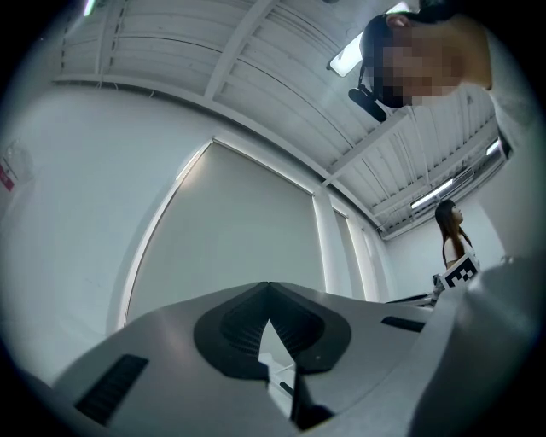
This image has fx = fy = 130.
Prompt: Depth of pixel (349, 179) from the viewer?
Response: 200.6 cm or so.

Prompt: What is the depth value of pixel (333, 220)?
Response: The camera is 159.9 cm from pixel (333, 220).

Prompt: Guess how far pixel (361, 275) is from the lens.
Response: About 169.1 cm from the camera.

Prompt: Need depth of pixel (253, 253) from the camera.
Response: About 91.9 cm.

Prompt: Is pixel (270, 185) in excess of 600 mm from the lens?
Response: Yep.

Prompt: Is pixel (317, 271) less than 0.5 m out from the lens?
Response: Nope.

